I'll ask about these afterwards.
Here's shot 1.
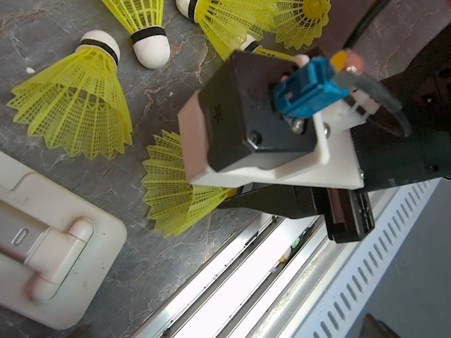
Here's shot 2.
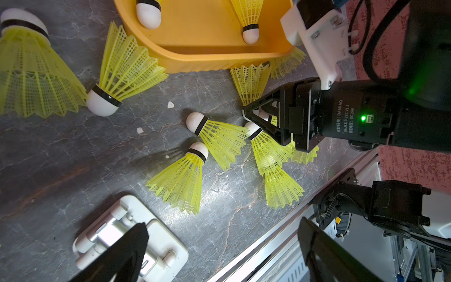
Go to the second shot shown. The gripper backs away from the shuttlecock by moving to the right.
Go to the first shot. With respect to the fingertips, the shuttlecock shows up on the left side of the frame.
